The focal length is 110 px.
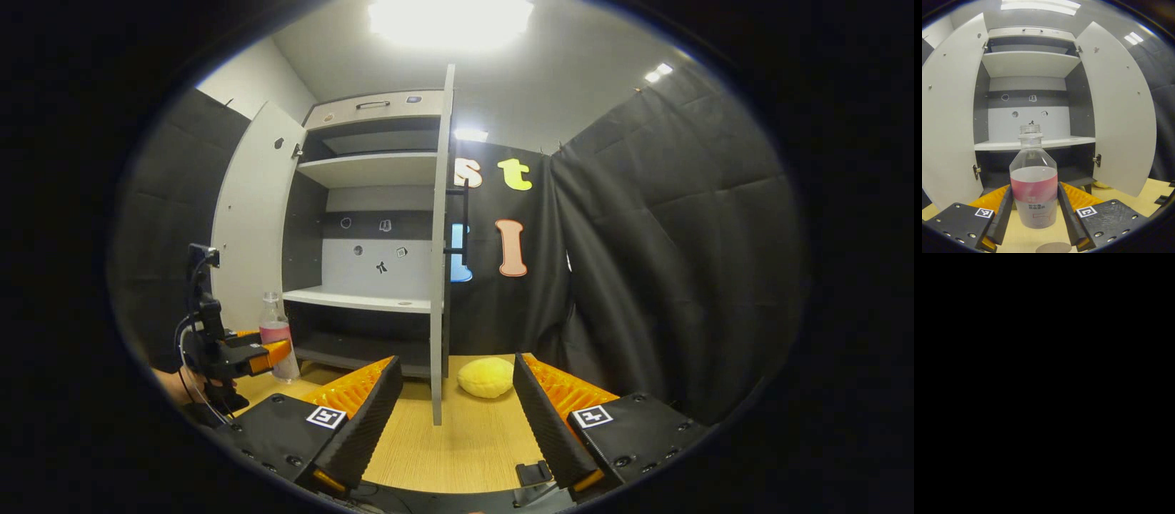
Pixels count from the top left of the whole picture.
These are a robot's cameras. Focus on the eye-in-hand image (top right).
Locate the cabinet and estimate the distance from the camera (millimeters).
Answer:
[1028,63], 513 millimeters

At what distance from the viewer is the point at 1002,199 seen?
0.092m

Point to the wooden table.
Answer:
(1024, 239)

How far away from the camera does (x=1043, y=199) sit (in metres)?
0.108

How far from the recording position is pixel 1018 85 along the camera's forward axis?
65.8 cm

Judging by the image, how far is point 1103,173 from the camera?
0.383 m

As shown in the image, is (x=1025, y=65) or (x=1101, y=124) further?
(x=1025, y=65)

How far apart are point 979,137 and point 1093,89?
562mm

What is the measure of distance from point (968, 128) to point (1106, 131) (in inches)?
19.55

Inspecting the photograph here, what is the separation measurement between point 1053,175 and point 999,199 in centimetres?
7.1

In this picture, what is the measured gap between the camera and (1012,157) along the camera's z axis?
580 millimetres

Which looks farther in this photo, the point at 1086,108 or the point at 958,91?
the point at 1086,108

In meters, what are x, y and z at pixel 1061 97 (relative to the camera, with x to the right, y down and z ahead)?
(0.092, -0.223, 0.742)

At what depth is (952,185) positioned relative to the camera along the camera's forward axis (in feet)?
0.514

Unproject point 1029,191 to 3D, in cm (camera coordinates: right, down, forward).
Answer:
(-1.8, 8.1, 10.4)

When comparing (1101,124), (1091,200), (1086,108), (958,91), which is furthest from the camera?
(1086,108)

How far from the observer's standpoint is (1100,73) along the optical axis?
1.247ft

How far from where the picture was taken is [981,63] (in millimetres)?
402

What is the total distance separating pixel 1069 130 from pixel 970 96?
0.622 meters

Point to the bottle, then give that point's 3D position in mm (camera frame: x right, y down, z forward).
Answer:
(1034, 182), at (-13, 68, 105)
